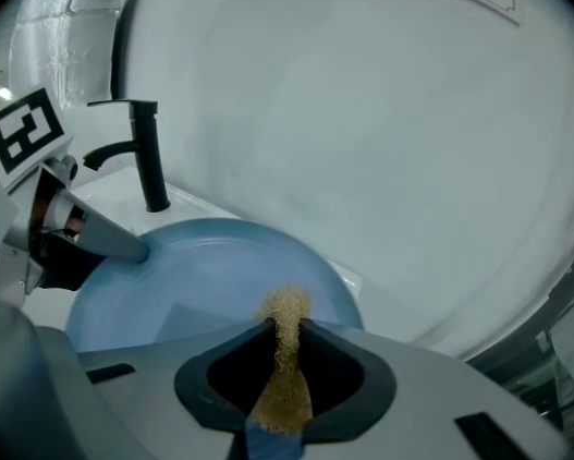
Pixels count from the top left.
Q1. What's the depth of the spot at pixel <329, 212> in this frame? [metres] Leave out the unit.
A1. 0.205

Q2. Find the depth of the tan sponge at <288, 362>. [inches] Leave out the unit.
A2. 3.7

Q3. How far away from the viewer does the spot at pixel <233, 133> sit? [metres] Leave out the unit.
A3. 0.227

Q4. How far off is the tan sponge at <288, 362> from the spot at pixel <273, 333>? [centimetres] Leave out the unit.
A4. 2.7

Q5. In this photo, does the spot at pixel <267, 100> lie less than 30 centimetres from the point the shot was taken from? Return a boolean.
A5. true

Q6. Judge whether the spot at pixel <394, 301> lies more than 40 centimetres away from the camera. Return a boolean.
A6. false

